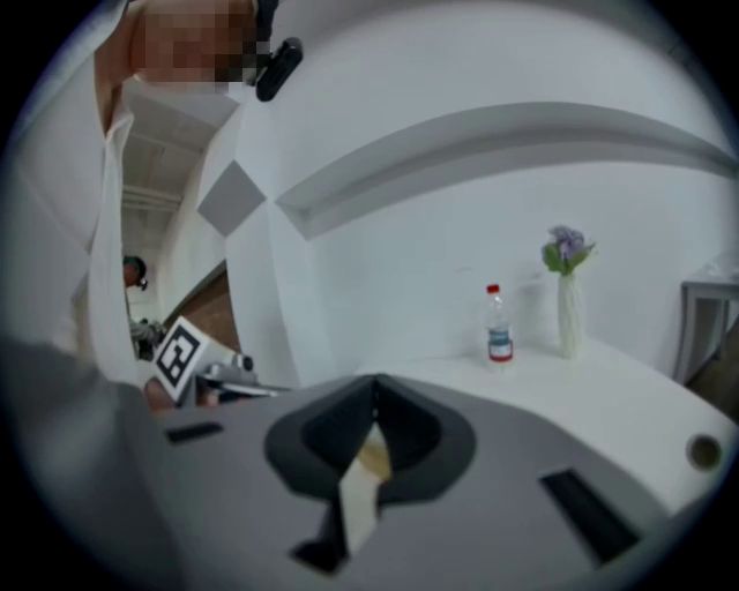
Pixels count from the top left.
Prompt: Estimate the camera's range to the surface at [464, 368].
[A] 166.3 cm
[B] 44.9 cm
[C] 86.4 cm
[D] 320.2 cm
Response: B

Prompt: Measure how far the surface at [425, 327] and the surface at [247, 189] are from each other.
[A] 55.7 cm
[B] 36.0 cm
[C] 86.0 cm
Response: C

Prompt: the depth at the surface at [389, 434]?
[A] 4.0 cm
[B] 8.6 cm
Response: B

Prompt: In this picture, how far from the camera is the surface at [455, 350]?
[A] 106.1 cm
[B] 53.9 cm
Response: B

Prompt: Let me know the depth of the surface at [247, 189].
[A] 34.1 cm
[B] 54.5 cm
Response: B

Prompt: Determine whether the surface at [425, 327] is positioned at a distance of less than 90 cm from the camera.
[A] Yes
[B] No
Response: A

